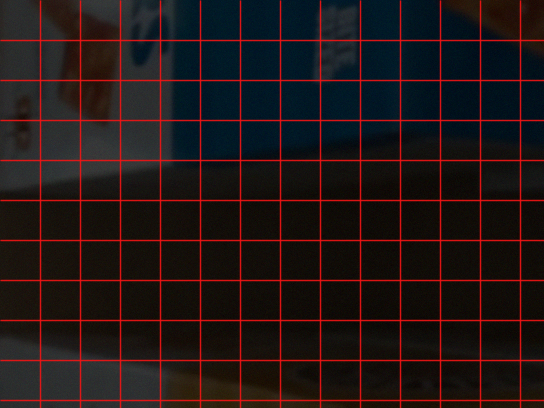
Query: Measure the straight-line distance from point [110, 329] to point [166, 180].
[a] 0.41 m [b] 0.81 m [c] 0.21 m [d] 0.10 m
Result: d
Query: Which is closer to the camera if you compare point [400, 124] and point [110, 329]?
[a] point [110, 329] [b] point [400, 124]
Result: b
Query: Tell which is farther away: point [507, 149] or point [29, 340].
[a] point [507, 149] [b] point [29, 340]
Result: b
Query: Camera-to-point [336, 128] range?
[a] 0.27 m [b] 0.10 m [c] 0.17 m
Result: c
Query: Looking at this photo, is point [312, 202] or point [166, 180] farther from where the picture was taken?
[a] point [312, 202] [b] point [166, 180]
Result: a
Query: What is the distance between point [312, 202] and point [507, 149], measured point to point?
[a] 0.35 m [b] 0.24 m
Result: b
